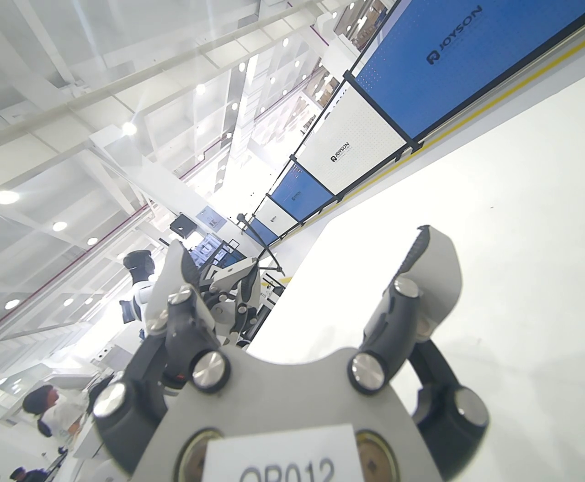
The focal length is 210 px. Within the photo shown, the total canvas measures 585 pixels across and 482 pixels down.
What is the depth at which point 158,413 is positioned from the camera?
0.06m

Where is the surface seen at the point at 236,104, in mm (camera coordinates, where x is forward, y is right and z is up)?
(4784, -1629, 2862)

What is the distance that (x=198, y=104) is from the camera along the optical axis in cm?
388.9

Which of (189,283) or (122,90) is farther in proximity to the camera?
(122,90)

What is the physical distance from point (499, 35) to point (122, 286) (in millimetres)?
6962

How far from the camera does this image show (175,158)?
4.38m

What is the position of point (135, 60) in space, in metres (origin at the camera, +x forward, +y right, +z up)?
(2.838, -2.380, 2.311)

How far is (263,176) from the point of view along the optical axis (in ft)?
18.35

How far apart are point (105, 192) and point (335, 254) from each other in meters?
4.94

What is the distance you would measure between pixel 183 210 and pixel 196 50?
103.82 inches

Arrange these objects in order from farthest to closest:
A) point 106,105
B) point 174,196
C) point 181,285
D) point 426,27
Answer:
point 174,196
point 106,105
point 426,27
point 181,285

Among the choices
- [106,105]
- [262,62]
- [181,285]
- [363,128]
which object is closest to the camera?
[181,285]

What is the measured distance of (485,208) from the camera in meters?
0.27

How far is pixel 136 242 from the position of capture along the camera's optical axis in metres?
4.65

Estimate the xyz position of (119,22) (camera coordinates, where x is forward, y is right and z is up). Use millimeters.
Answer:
(2435, -2248, 2472)

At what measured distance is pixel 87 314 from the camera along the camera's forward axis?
452.6 cm

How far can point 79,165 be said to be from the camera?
3.04 meters

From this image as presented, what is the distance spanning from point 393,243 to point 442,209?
0.10 m

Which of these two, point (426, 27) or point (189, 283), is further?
point (426, 27)

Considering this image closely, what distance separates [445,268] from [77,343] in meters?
6.83

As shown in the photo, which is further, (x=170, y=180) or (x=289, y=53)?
(x=289, y=53)

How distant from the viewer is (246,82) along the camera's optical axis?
14.593 ft

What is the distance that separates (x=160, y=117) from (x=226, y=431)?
4613 mm
